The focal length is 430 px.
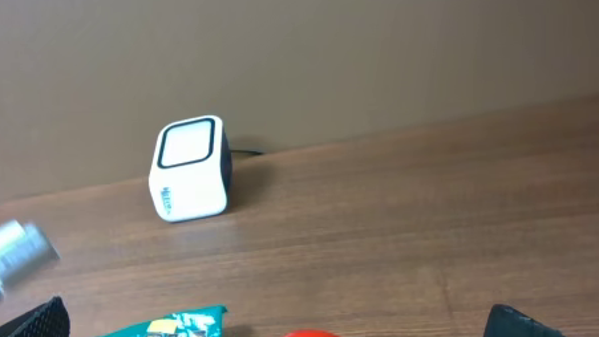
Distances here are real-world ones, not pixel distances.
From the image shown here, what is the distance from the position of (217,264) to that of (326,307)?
0.432 ft

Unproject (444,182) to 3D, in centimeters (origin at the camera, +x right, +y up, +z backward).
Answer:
(15.5, -1.5, -47.3)

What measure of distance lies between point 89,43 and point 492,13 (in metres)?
0.525

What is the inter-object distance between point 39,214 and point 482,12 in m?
0.676

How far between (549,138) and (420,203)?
186 mm

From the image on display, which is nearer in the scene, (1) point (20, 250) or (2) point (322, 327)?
(1) point (20, 250)

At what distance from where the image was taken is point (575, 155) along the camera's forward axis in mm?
466

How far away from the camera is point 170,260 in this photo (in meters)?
0.452

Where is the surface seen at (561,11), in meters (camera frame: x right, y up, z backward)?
(0.313, 0.189, -0.528)

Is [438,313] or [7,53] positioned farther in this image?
[7,53]

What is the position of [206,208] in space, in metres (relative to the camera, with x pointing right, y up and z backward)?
(-0.111, -0.048, -0.507)

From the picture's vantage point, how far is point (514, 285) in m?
0.331

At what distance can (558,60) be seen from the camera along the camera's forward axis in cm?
55.7

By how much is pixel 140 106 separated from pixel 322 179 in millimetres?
290

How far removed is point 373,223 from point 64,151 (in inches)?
19.80

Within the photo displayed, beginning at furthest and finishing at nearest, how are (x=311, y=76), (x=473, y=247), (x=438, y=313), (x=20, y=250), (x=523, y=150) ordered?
(x=311, y=76) → (x=523, y=150) → (x=473, y=247) → (x=438, y=313) → (x=20, y=250)

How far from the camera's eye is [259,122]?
0.618m

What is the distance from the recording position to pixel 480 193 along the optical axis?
0.442 m

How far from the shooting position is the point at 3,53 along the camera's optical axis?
587mm

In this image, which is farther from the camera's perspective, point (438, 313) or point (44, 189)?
point (44, 189)

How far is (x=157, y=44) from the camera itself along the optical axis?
0.572 metres

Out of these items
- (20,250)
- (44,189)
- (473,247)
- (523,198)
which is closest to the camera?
(20,250)

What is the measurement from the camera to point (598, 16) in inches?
20.86
